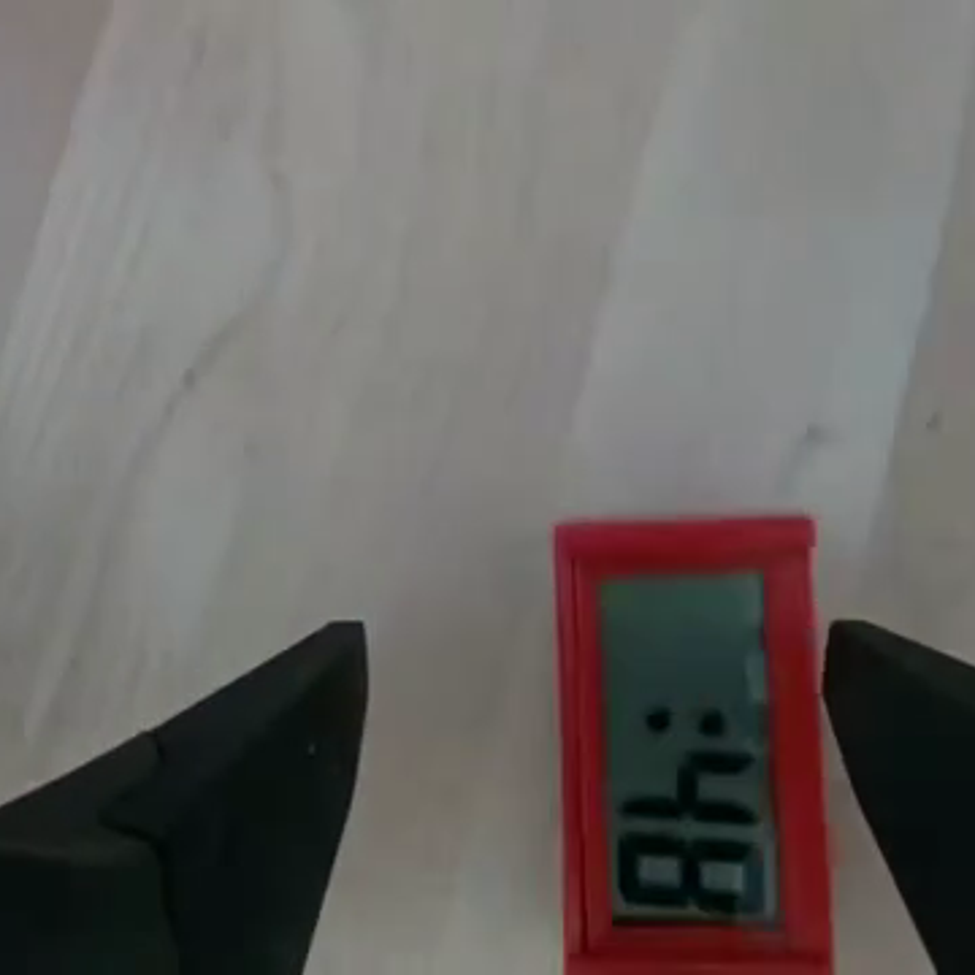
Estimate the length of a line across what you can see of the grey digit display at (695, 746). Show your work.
Physical size ≈ 3.4 cm
Opposite edges: (562, 749), (820, 744)
Size in the image = sqrt((820 - 562)^2 + (749 - 744)^2) = 258 px
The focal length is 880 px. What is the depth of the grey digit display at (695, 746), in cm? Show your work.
Depth = focal length * physical size / size in the image = 880 * 3.4 / 258 = 11.6 cm
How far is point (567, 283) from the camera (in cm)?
13.7
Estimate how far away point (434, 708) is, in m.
0.132
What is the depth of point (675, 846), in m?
0.115
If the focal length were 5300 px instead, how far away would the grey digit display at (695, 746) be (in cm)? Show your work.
Depth = focal length * physical size / size in the image = 5300 * 3.4 / 258 = 69.8 cm
